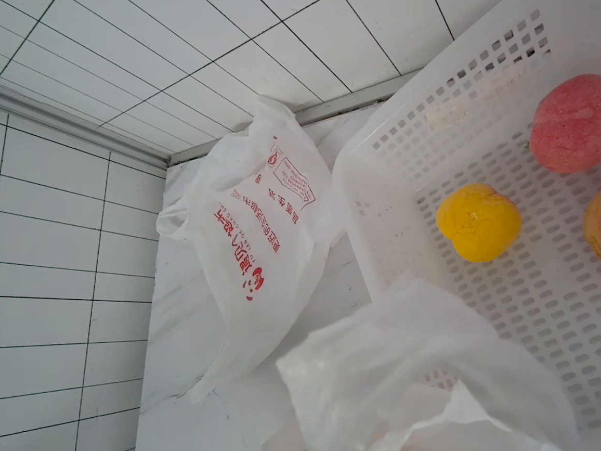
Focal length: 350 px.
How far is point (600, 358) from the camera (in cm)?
29.5
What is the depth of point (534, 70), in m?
0.31
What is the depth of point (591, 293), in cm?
30.4
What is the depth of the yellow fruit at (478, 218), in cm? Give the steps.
Physical size: about 6.7 cm
Edge pixels: (456, 191), (504, 251)
Size in pixels = sqrt((504 - 456)^2 + (251 - 191)^2) = 77 px
Distance = focal length * physical size / size in pixels = 350 * 6.7 / 77 = 30.5 cm
